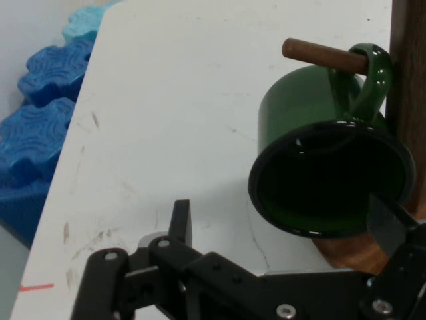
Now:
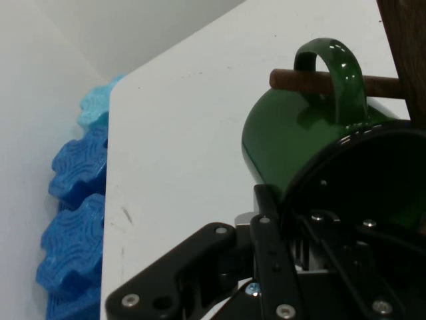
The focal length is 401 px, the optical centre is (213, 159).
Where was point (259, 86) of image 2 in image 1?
[249, 43]
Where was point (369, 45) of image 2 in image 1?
[354, 36]
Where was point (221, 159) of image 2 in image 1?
[197, 94]
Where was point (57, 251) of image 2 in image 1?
[14, 138]
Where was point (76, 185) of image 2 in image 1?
[48, 86]
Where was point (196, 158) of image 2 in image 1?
[174, 88]
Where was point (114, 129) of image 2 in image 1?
[101, 44]
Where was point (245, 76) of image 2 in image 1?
[239, 31]
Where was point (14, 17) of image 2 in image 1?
out of view
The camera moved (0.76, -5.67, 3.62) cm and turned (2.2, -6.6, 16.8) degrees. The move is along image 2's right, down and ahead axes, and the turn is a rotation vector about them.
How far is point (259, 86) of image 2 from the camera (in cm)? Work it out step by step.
Same point in image 1: (249, 43)
Lens distortion: small
With the camera's turn undone = (249, 43) rotated by (-2.2, 6.6, -16.8) degrees = (262, 46)
Disparity in y = 46 - 86 = -40 px
Pixels from centre = 46 - 159 = -113 px
Depth = (focal length · move down - pixels from centre · move ahead) / disparity = (401 · (-5.67) - (-113) · 3.62) / (-40) = (-2273.67 - (-409.06)) / (-40) = -1864.61 / (-40) = 46.6 cm
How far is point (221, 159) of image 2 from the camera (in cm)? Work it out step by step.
Same point in image 1: (197, 94)
Lens distortion: small
With the camera's turn undone = (197, 94) rotated by (-2.2, 6.6, -16.8) degrees = (227, 110)
Disparity in y = 110 - 159 = -49 px
Pixels from centre = 110 - 159 = -49 px
Depth = (focal length · move down - pixels from centre · move ahead) / disparity = (401 · (-5.67) - (-49) · 3.62) / (-49) = (-2273.67 - (-177.38)) / (-49) = -2096.29 / (-49) = 42.8 cm
